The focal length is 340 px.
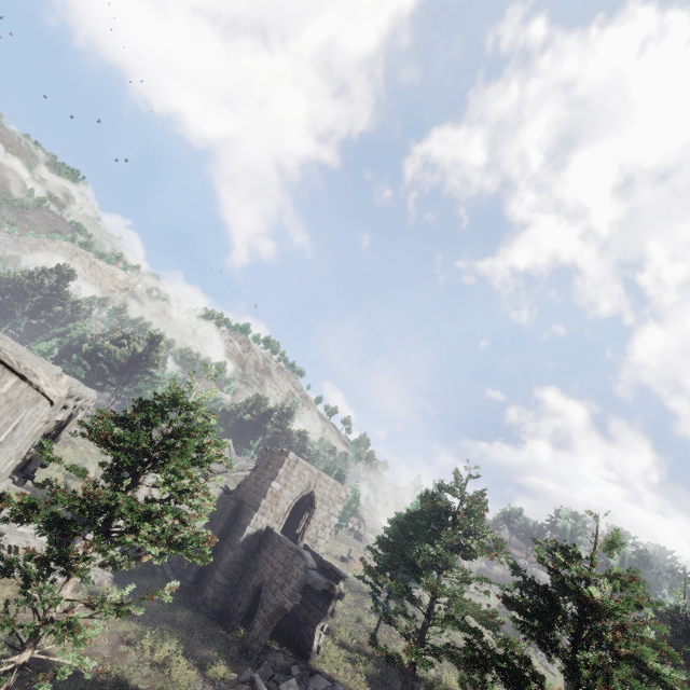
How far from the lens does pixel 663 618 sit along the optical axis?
688 inches

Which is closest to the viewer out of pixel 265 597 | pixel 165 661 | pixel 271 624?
pixel 165 661

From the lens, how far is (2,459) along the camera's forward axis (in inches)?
289

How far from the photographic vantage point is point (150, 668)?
13562 mm

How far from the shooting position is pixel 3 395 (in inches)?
297

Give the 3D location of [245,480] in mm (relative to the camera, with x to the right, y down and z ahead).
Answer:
(-7570, 10270, 26188)

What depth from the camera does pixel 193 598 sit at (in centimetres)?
2041

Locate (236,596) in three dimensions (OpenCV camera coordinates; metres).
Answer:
(-6.21, 14.43, 19.78)

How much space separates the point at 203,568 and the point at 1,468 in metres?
18.9

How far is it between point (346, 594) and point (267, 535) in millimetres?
14490

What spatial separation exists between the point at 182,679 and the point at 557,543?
47.6ft

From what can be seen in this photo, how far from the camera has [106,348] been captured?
42.2m

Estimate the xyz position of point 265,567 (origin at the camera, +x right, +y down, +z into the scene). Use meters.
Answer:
(-4.48, 12.57, 19.48)

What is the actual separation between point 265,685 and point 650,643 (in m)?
13.9

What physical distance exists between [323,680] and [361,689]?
3.71m

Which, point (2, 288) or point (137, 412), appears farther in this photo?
point (2, 288)

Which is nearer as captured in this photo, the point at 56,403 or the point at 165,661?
the point at 56,403

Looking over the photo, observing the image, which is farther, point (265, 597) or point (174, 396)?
point (265, 597)

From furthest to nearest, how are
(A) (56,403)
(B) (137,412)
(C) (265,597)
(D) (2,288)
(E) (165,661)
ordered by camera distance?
(D) (2,288) > (C) (265,597) > (E) (165,661) > (B) (137,412) > (A) (56,403)

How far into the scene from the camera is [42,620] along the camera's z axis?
8.66m

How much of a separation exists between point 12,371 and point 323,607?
18808mm

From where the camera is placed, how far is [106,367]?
4231 cm

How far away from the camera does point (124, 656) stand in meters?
13.8
